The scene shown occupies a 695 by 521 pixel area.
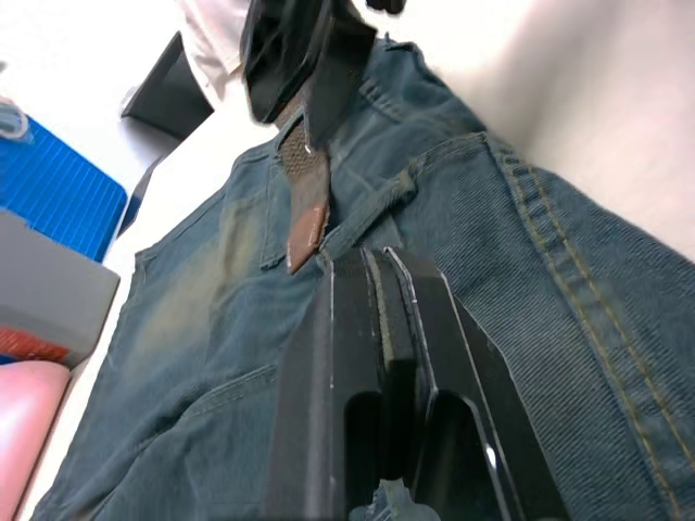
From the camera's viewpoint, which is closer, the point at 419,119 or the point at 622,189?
the point at 622,189

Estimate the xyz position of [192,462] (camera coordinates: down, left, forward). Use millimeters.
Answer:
(104, 78, 218)

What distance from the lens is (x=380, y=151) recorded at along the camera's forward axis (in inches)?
9.05

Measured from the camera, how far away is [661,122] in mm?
160

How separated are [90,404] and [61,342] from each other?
4.05 inches

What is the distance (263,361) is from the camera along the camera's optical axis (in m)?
0.223

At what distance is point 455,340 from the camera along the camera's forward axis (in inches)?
2.53

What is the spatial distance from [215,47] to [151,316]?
683 millimetres

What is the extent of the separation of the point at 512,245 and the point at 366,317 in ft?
0.339

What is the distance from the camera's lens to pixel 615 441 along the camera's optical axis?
104mm

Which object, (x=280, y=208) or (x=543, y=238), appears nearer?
(x=543, y=238)

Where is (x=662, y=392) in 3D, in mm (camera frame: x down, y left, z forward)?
(32, -77, 101)

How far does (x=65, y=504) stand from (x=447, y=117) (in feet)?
1.141

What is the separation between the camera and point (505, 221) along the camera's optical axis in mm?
157

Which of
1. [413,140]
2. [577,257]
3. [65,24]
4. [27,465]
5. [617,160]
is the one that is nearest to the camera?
[577,257]

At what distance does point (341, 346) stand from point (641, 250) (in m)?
0.108

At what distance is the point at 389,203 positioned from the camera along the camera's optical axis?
18.5cm

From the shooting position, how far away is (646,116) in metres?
0.166

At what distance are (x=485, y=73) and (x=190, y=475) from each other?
277 millimetres

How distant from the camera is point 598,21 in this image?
0.694ft

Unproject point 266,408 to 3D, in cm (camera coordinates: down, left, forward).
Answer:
(7.2, 3.8, 20.6)

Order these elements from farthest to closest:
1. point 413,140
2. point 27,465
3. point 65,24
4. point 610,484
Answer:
1. point 65,24
2. point 27,465
3. point 413,140
4. point 610,484

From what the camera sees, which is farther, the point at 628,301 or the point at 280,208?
the point at 280,208
